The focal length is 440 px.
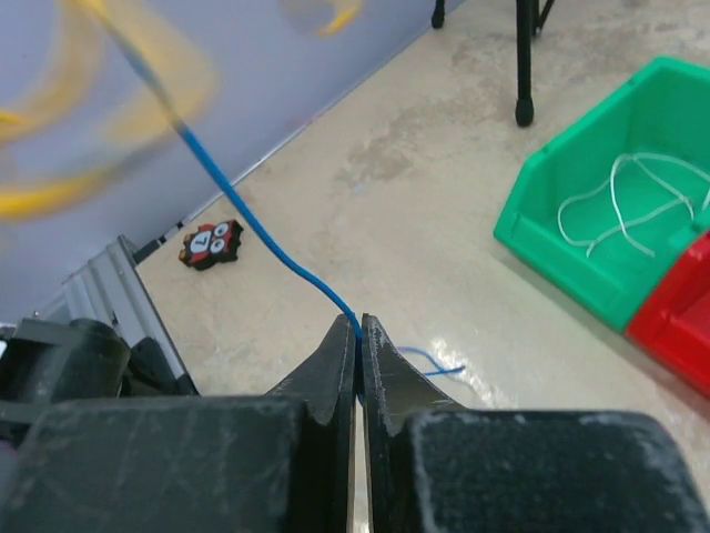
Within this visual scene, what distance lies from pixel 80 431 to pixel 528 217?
1.178 feet

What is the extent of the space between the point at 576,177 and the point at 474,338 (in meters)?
0.158

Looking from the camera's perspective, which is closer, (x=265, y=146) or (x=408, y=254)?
(x=408, y=254)

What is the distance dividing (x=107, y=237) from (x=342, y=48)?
413 mm

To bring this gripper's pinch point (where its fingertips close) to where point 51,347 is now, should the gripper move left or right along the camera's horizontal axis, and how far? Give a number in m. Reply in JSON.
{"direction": "left", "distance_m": 0.205}

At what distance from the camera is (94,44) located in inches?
17.80

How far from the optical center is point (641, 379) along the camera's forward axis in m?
0.289

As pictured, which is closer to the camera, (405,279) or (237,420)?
(237,420)

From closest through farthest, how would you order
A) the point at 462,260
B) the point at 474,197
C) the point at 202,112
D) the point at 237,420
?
the point at 237,420 → the point at 462,260 → the point at 474,197 → the point at 202,112

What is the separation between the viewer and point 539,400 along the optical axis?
11.95 inches

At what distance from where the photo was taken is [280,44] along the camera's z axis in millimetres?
565

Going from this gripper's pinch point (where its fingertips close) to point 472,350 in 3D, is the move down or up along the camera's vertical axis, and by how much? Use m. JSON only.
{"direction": "down", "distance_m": 0.042}

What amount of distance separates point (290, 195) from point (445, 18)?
354 mm

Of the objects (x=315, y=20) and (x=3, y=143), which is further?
(x=315, y=20)

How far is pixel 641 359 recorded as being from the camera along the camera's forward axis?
0.970 ft

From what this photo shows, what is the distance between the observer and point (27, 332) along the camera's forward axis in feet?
0.931

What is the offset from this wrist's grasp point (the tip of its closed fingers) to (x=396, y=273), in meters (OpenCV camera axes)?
(0.032, -0.017, 0.254)

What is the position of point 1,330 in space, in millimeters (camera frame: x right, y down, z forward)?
(-238, 38, 284)

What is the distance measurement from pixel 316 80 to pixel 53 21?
310mm

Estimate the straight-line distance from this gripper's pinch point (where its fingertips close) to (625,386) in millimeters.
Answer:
234

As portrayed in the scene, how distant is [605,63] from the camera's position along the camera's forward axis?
18.17 inches

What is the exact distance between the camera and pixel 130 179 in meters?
0.542

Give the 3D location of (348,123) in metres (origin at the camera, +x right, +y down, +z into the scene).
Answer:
(-0.019, -0.190, 0.555)

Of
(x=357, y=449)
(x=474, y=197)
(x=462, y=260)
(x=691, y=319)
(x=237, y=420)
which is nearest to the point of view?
(x=237, y=420)

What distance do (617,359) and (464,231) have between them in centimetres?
16.5

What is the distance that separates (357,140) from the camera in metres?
0.530

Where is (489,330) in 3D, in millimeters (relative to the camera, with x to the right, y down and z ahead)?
(99, 45, 344)
